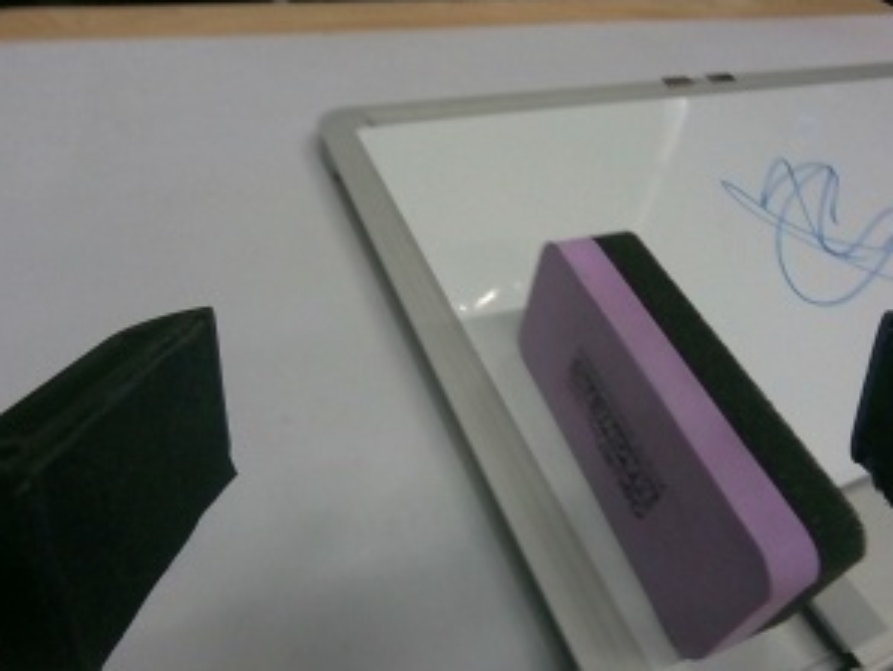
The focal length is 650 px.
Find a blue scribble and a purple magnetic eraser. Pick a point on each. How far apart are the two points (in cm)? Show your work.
Blue scribble: pixel (888, 254), depth ≈ 29.5 cm
Purple magnetic eraser: pixel (705, 525), depth ≈ 14.5 cm
Gap across the image ≈ 15.5 cm
Depth gap = 29.5 - 14.5 = 15.0 cm
Straight-line distance = √(gap across the image² + depth gap²) = √(15.5² + 15.0²) = 21.6 cm
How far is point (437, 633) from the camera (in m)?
0.17
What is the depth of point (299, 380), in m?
0.22
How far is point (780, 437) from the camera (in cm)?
14.5
